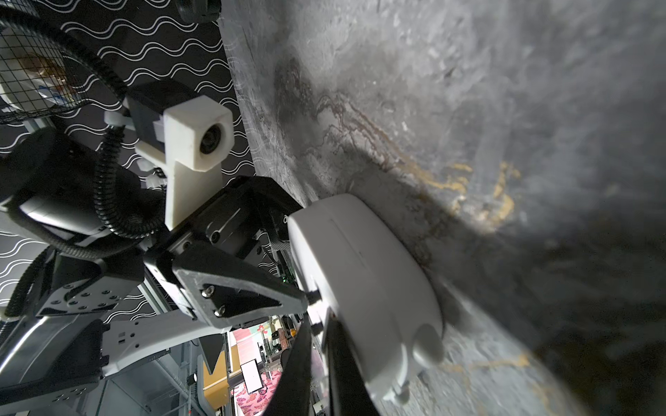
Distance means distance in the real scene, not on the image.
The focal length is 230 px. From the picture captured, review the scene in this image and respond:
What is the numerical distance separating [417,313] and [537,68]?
7.6 centimetres

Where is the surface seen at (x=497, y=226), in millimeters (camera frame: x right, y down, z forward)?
(46, 6, 61)

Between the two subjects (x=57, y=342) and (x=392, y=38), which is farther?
(x=57, y=342)

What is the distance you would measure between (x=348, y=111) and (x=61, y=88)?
1.872ft

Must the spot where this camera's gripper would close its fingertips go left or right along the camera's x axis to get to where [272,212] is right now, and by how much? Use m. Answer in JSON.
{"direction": "left", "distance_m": 0.043}

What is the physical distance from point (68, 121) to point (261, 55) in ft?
1.880

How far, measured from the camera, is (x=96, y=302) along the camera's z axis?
22.4 centimetres

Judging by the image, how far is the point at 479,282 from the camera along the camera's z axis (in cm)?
7.1

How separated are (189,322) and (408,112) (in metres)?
0.507

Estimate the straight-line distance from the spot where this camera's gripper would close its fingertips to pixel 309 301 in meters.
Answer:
0.033

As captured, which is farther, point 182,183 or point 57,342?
point 57,342

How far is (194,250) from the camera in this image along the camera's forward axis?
15.1cm

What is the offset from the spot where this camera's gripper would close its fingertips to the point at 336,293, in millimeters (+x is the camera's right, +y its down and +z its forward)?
(5, -19, -8)

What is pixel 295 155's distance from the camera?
0.715 feet

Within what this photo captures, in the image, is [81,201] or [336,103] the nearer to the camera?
[336,103]

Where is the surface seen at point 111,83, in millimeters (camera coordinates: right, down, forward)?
(-126, -67, 138)

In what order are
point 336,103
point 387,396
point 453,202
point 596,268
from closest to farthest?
point 596,268
point 453,202
point 387,396
point 336,103

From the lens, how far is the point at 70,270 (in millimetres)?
201

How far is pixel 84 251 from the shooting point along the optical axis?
17.9 centimetres

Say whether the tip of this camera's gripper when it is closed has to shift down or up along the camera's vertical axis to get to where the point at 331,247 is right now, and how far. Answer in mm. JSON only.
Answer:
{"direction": "up", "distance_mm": 33}

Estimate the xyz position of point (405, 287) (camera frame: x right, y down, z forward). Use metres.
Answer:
(0.032, 0.030, 0.089)

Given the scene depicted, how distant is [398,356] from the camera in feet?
0.278

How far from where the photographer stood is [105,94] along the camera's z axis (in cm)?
51.1

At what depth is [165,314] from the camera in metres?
0.426

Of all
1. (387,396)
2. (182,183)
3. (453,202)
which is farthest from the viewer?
(182,183)

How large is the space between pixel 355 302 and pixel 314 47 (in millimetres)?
118

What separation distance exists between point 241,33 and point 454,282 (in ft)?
1.056
